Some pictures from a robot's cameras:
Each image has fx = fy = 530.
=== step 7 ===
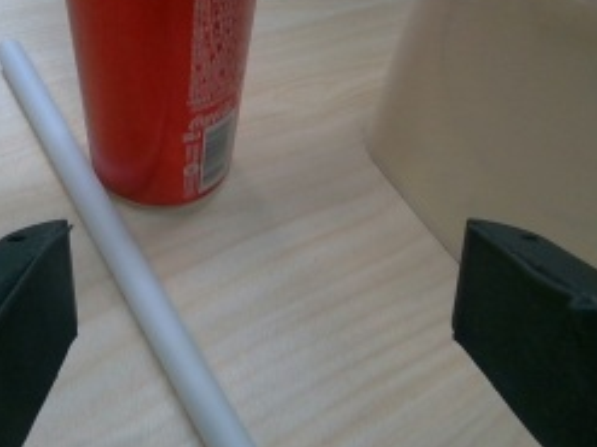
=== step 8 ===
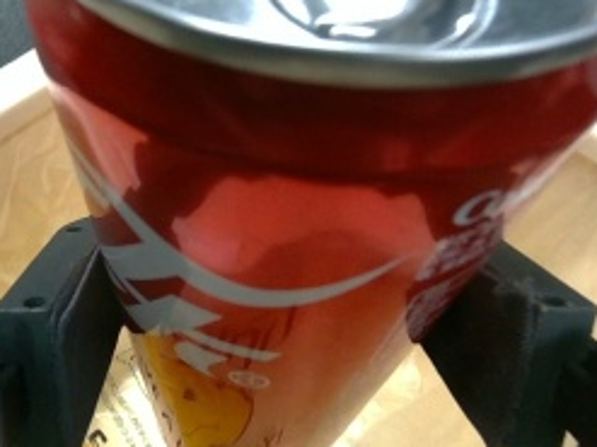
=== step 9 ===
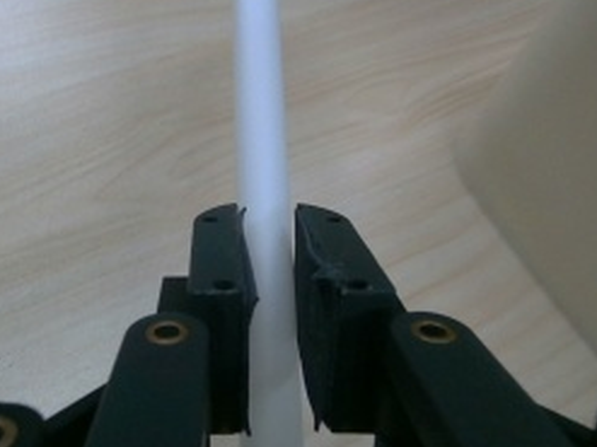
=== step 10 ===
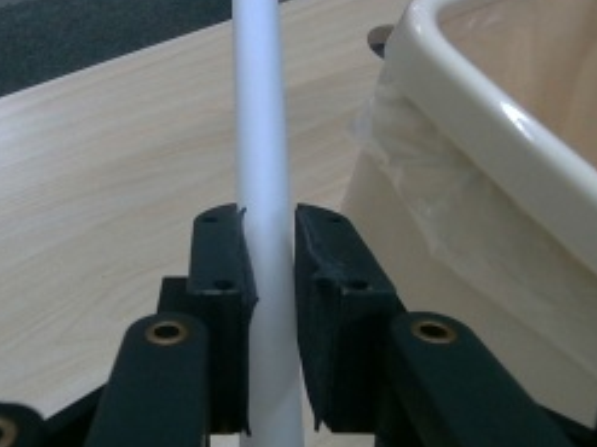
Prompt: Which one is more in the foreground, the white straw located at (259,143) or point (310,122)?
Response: the white straw located at (259,143)

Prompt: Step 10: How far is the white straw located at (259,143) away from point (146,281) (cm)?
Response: 16.4 centimetres

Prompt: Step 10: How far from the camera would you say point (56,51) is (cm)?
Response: 125.5 centimetres

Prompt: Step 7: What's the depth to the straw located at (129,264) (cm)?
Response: 17.6 centimetres

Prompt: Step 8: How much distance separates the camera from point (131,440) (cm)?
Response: 21.5 centimetres

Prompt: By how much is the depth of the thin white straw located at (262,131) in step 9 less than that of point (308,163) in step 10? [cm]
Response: 21.0 centimetres

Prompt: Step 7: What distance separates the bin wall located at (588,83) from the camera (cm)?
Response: 14.5 centimetres

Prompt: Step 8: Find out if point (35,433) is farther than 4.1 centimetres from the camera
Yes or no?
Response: yes

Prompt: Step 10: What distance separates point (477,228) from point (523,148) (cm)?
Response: 2.9 centimetres

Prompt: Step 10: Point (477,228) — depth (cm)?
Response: 15.8 centimetres

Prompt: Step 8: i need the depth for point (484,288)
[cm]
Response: 8.5 centimetres

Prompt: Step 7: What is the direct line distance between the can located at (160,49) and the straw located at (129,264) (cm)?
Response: 7.4 centimetres

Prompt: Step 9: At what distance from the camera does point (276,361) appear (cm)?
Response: 9.3 centimetres

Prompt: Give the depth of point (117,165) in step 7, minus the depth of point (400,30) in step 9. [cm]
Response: -5.1 centimetres

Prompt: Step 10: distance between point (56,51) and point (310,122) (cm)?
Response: 116.1 centimetres

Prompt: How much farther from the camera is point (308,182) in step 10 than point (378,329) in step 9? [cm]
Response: 23.7 centimetres

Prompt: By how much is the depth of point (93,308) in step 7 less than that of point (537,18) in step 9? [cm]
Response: 8.7 centimetres

